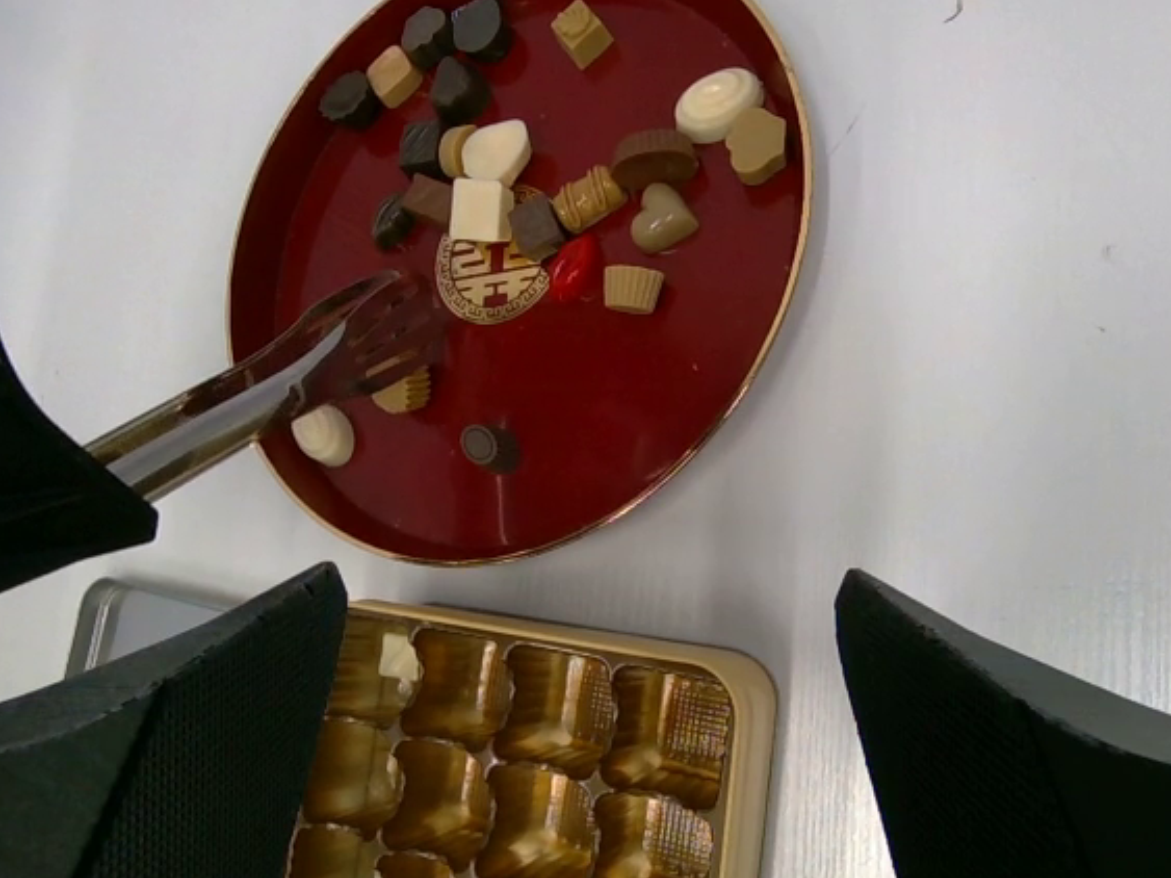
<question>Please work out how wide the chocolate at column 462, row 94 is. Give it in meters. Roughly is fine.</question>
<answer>approximately 0.03 m</answer>
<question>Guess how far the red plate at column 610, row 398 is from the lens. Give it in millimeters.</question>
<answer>approximately 353 mm</answer>
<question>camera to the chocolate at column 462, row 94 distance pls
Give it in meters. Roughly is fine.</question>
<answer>approximately 0.39 m</answer>
